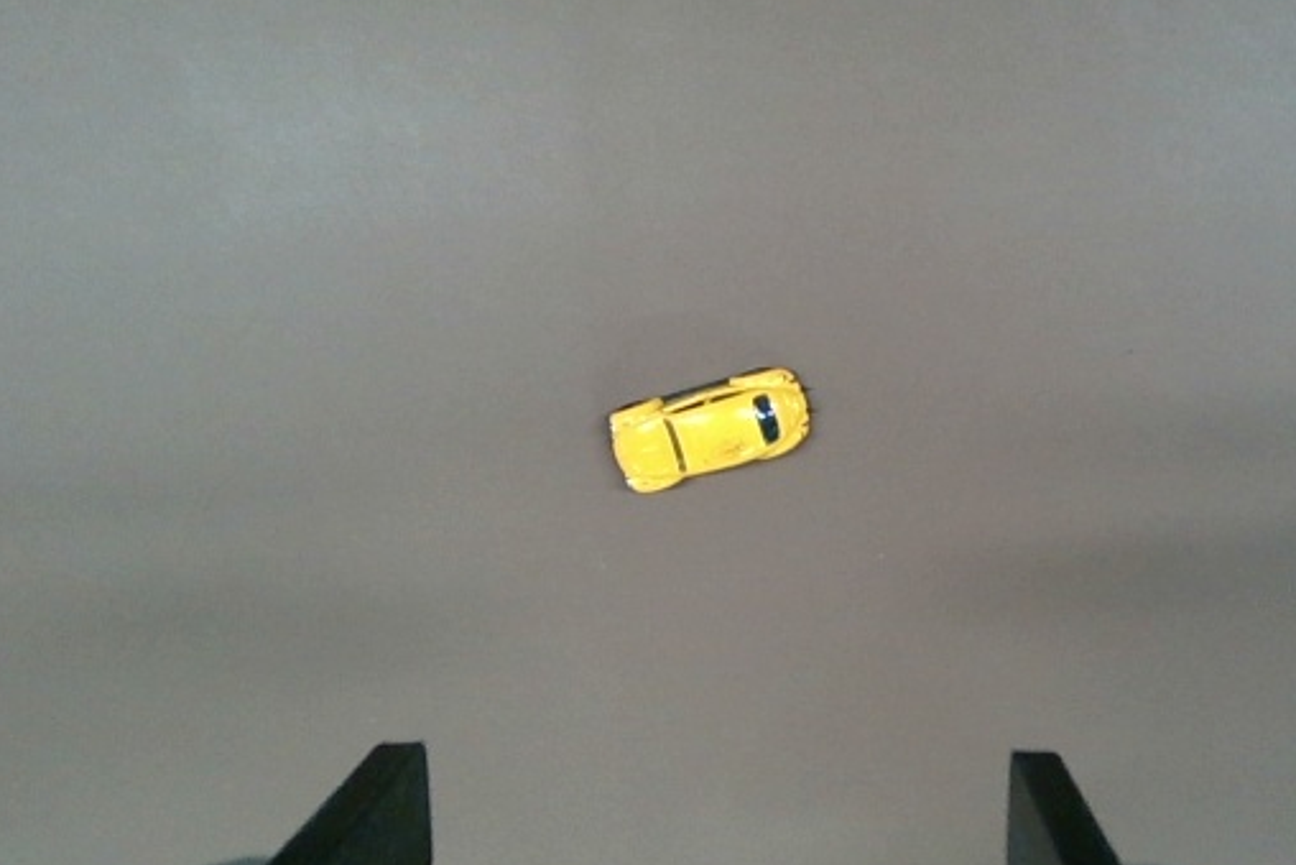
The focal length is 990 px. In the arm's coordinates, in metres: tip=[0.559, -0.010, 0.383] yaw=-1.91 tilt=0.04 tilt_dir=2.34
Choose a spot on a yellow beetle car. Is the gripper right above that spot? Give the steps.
Yellow beetle car: pixel (748, 419)
Where the gripper would land: (778, 422)
Offset right in the picture ~ -0.015 m
Offset up in the picture ~ 0.002 m
Picture right, in the arm's axes = (cos(yaw), sin(yaw)) = (cos(-1.91), sin(-1.91)) = (-0.333, -0.943)
Picture up, in the arm's axes = (-sin(yaw), cos(yaw)) = (0.943, -0.333)
Move = offset right * picture right + offset up * picture up = -0.015 * (-0.333, -0.943) + 0.002 * (0.943, -0.333) = (0.007, 0.013) m
Target = tip + move = (0.559, -0.010) + (0.007, 0.013) = (0.566, 0.003) m
Distance to move = sqrt(0.007**2 + 0.013**2) = 0.015 m
Lined up (within 0.02 m)? 0.015 < 0.02, so yes
